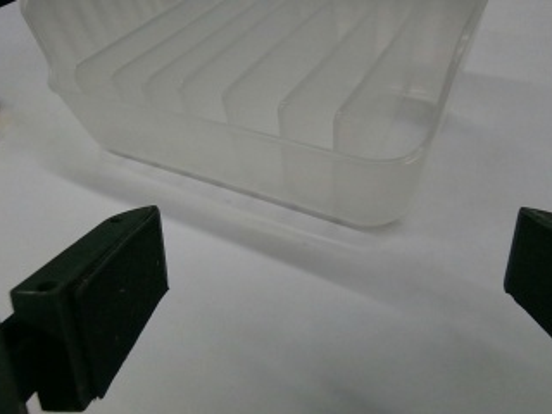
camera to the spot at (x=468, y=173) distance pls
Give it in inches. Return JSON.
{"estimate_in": 8.0}
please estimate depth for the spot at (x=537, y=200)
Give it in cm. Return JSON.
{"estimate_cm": 18.3}
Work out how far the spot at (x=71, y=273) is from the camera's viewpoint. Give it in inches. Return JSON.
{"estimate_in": 2.6}
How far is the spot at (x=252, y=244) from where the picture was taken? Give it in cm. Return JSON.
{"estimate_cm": 19.2}
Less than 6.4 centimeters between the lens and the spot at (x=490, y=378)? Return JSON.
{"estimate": false}
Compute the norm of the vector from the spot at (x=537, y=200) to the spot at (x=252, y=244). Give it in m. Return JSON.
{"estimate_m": 0.148}
